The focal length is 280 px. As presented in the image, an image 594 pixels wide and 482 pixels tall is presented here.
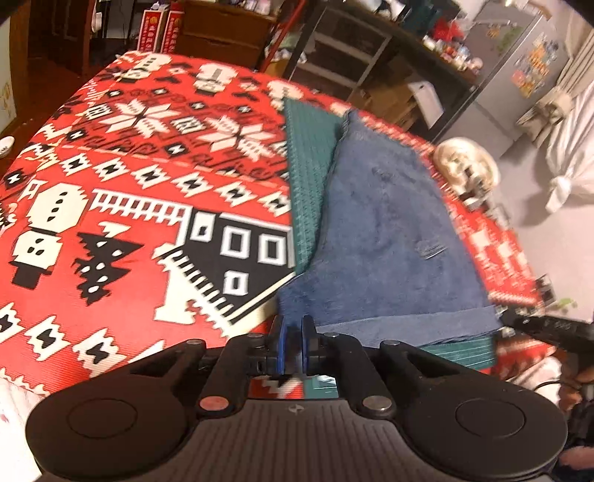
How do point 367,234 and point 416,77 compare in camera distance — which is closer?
point 367,234

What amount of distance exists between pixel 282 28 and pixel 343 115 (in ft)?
3.336

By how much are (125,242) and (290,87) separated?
43.4 centimetres

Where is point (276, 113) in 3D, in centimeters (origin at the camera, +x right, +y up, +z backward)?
(-3.0, 22.3, -37.9)

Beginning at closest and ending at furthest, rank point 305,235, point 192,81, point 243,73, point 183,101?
point 305,235, point 183,101, point 192,81, point 243,73

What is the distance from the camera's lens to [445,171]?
50.3cm

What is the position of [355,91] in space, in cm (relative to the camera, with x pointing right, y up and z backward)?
(36.4, 104.2, -146.4)

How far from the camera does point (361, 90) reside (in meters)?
1.407

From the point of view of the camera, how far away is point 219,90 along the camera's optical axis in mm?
361

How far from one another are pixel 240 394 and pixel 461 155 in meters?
0.603

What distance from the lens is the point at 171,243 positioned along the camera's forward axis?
20.9 centimetres

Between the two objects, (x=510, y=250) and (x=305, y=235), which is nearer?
(x=305, y=235)

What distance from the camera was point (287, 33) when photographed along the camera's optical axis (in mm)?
1018

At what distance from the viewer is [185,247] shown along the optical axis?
21.3 centimetres

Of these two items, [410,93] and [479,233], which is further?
[410,93]

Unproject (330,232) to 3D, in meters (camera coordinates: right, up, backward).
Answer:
(0.033, 0.026, -0.266)

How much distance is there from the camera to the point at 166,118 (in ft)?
0.929

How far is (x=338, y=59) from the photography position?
4.319 feet

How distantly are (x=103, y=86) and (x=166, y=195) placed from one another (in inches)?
10.15

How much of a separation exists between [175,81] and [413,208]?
40.5 cm

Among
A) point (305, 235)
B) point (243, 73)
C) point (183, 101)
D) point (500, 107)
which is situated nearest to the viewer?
point (305, 235)

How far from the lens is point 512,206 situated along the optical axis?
53.45 inches

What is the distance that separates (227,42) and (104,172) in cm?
136.5
